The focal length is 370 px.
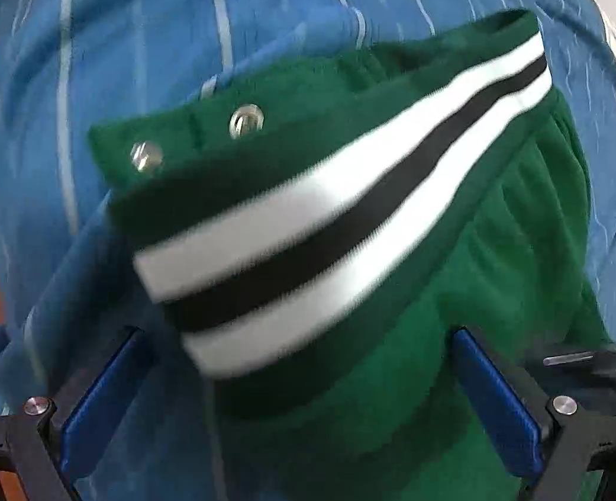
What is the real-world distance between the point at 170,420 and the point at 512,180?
0.166 m

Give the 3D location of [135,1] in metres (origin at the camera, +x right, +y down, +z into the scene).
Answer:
(-0.069, -0.098, 0.108)

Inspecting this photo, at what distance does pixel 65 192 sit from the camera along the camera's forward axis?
103mm

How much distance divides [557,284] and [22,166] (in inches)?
8.93

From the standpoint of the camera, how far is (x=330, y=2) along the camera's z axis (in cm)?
14.7

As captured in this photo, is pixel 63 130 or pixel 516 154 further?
pixel 516 154

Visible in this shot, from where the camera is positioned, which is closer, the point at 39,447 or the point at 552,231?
the point at 39,447

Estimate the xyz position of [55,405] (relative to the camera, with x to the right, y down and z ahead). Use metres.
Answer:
(-0.060, 0.039, 0.066)

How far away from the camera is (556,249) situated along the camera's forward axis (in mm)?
139

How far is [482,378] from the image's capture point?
9.2cm

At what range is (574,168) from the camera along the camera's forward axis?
0.145 meters

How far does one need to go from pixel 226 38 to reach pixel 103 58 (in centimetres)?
5.0

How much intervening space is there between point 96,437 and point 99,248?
60mm

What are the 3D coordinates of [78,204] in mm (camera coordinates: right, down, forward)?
(-78, -14, 105)

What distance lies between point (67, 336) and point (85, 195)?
50 mm

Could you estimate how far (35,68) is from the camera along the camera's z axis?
9.5 cm

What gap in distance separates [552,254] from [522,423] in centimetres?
10.3

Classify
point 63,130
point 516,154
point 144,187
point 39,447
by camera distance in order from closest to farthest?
point 39,447, point 144,187, point 63,130, point 516,154

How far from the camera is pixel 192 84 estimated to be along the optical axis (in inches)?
4.68

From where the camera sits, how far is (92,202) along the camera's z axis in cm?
10.8

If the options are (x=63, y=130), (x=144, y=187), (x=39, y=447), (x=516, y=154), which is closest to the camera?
(x=39, y=447)

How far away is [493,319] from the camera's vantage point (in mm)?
127
